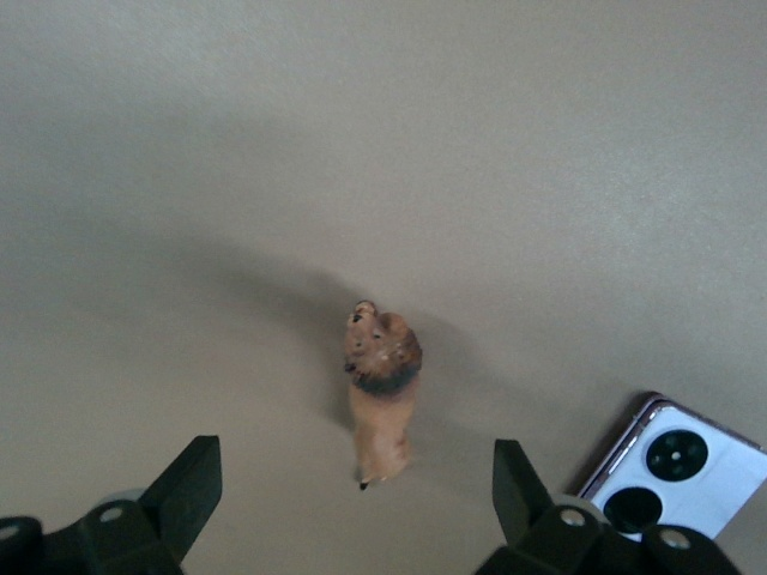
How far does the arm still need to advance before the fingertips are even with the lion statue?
3.2 centimetres
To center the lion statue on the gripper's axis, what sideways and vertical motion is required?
Right 0.8 centimetres, up 1.2 centimetres
